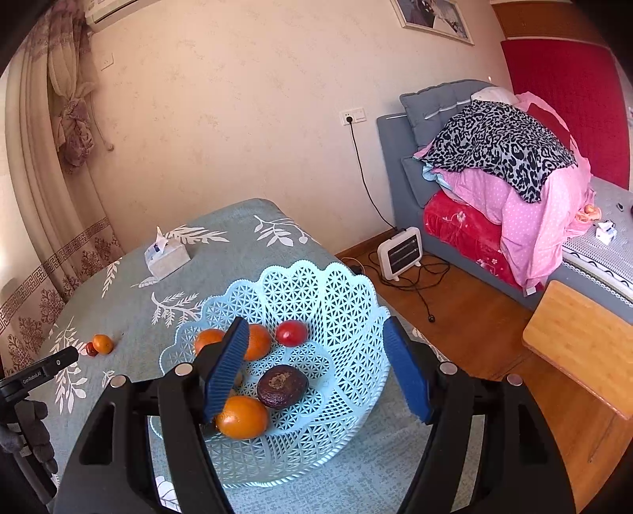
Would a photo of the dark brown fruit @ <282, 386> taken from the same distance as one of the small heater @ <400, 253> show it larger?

No.

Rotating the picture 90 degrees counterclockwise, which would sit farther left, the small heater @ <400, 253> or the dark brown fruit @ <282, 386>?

The small heater.

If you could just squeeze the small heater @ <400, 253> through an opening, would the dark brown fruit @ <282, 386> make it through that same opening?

Yes.

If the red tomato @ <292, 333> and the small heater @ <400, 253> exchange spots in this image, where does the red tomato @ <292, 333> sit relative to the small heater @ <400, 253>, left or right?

Right.

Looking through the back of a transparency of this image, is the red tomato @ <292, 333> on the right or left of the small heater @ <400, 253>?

Right.

